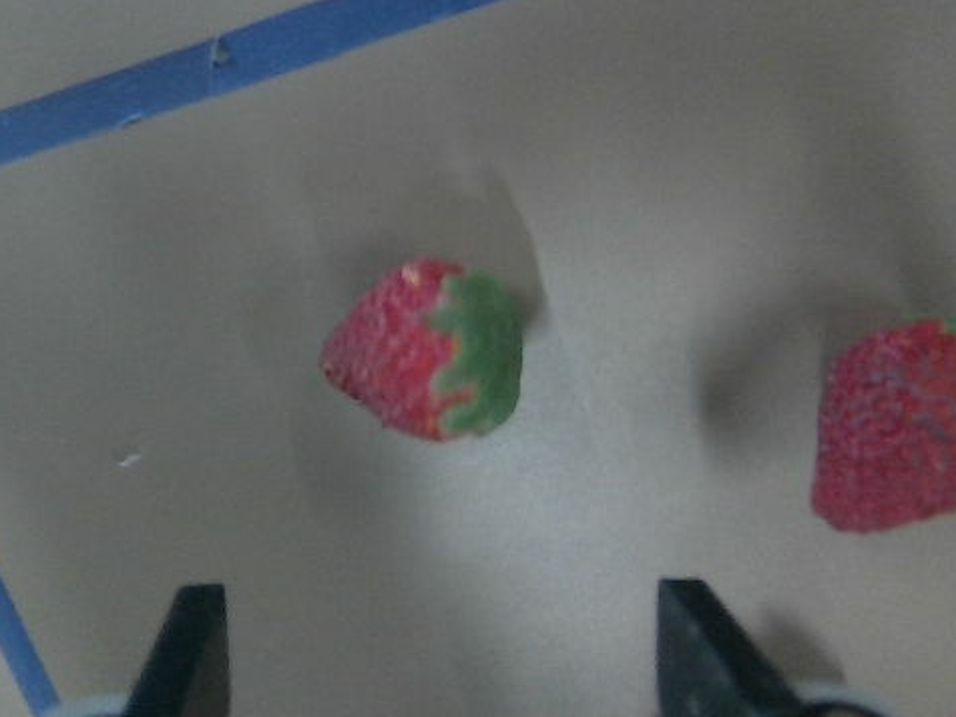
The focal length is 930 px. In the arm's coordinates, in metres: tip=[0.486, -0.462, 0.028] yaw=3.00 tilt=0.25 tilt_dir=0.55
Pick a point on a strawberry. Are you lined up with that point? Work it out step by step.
Strawberry: pixel (426, 348)
Going straight down, the gripper lands at: (461, 518)
Offset right in the picture ≈ -0.004 m
Offset up in the picture ≈ 0.044 m
Picture right, in the arm's axes = (cos(yaw), sin(yaw)) = (cos(3.00), sin(3.00)) = (-0.990, 0.141)
Picture up, in the arm's axes = (-sin(yaw), cos(yaw)) = (-0.141, -0.990)
Move = offset right × picture right + offset up × picture up = -0.004 × (-0.990, 0.141) + 0.044 × (-0.141, -0.990) = (-0.002, -0.044) m
New position = tip + move = (0.486, -0.462) + (-0.002, -0.044) = (0.484, -0.506) m
Length of the move = √((-0.002)² + (-0.044)²) = 0.044 m
Lined up (within 0.02 m)? 0.044 ≥ 0.02, so no
